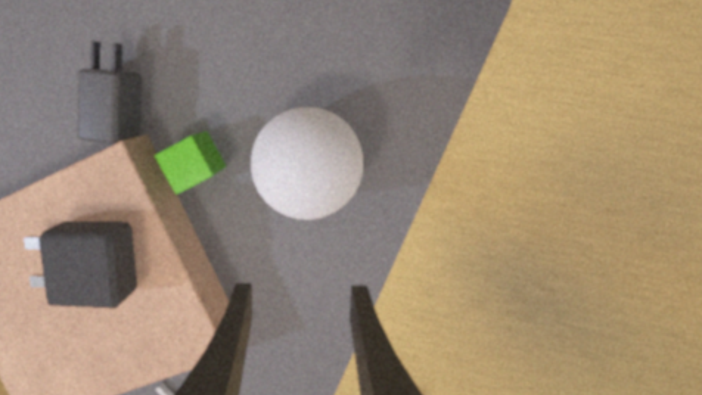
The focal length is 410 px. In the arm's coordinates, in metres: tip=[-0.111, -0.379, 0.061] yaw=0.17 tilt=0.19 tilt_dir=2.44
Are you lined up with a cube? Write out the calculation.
Cube: at (190, 161)
Going straight down, the gripper lands at: (323, 208)
Offset right in the image: about -0.074 m
Offset up in the image: about 0.015 m
Image right, in the arm's axes = (cos(yaw), sin(yaw)) = (cos(0.17), sin(0.17)) = (0.986, 0.169)
Image up, in the arm's axes = (-sin(yaw), cos(yaw)) = (-0.169, 0.986)
Move = offset right * image right + offset up * image up = -0.074 * (0.986, 0.169) + 0.015 * (-0.169, 0.986) = (-0.075, 0.002) m
Target = tip + move = (-0.111, -0.379) + (-0.075, 0.002) = (-0.186, -0.377) m
Length of the move = sqrt((-0.075)^2 + 0.002^2) = 0.075 m
Lined up (within 0.02 m)? 0.075 >= 0.02, so no
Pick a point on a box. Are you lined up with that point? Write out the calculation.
Box: at (80, 339)
Going straight down, the gripper lands at: (323, 208)
Offset right in the image: about -0.143 m
Offset up in the image: about -0.094 m
Image right, in the arm's axes = (cos(yaw), sin(yaw)) = (cos(0.17), sin(0.17)) = (0.986, 0.169)
Image up, in the arm's axes = (-sin(yaw), cos(yaw)) = (-0.169, 0.986)
Move = offset right * image right + offset up * image up = -0.143 * (0.986, 0.169) + (-0.094) * (-0.169, 0.986) = (-0.125, -0.117) m
Target = tip + move = (-0.111, -0.379) + (-0.125, -0.117) = (-0.236, -0.496) m
Length of the move = sqrt((-0.125)^2 + (-0.117)^2) = 0.171 m
Lined up (within 0.02 m)? 0.171 >= 0.02, so no
